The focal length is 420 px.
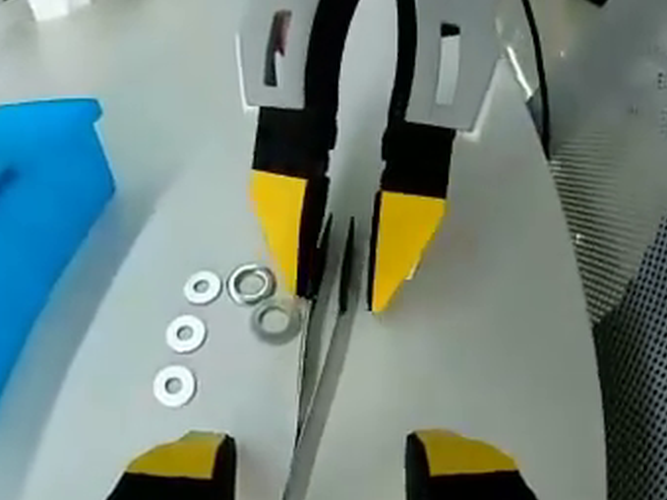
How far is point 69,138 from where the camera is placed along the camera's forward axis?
152 millimetres

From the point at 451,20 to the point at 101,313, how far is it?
0.17 metres

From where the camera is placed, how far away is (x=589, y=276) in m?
0.19

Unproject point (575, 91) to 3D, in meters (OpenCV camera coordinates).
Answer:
(0.169, -0.110, 0.239)

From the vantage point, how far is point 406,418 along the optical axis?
0.13 m

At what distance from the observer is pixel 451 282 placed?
165 mm

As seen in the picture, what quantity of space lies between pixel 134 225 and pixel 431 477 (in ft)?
0.55

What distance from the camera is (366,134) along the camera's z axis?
0.23 metres

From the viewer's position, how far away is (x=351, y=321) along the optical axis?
15.3 cm

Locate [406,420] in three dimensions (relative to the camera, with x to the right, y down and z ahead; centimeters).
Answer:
(2.5, 5.6, 12.9)

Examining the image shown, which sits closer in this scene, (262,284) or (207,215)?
(262,284)

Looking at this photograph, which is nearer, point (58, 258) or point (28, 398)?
point (28, 398)

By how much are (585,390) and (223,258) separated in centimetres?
15.7

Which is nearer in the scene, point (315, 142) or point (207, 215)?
point (315, 142)

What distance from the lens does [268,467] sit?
0.387ft

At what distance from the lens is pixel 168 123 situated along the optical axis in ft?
0.79

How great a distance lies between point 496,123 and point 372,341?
0.575 ft

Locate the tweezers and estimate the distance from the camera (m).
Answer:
(329,371), 0.141 m
